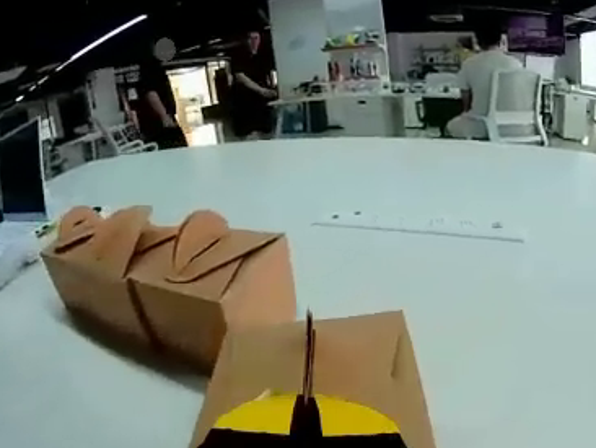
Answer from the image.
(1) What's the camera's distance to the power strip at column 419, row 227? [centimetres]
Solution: 43.6 centimetres
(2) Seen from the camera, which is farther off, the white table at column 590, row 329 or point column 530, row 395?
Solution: the white table at column 590, row 329
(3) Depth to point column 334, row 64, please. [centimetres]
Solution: 377.8 centimetres
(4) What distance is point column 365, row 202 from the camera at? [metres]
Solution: 0.534 metres
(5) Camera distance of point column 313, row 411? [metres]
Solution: 0.097 metres
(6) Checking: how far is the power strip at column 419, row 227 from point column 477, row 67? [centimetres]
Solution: 211.3 centimetres
